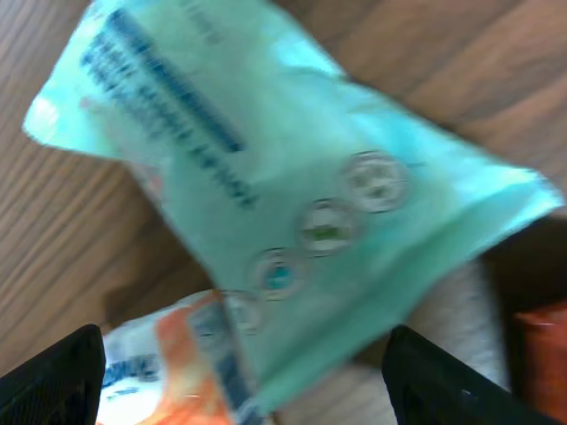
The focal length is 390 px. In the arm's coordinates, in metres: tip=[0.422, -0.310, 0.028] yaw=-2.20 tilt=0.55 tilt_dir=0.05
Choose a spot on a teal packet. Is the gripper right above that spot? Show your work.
Teal packet: at (327, 201)
Spot straight below the gripper: (236, 348)
Gap right in the picture ≈ 0.022 m
Gap up in the picture ≈ 0.037 m
Picture right, in the arm's axes = (cos(yaw), sin(yaw)) = (cos(-2.20), sin(-2.20)) = (-0.589, -0.808)
Picture up, in the arm's axes = (-sin(yaw), cos(yaw)) = (0.808, -0.589)
Move = gap right × picture right + gap up × picture up = 0.022 × (-0.589, -0.808) + 0.037 × (0.808, -0.589) = (0.017, -0.040) m
Target = tip + move = (0.422, -0.310) + (0.017, -0.040) = (0.439, -0.350) m
Distance to move = √(0.017² + (-0.040)²) = 0.043 m
Lined up (within 0.02 m)? 0.043 ≥ 0.02, so no
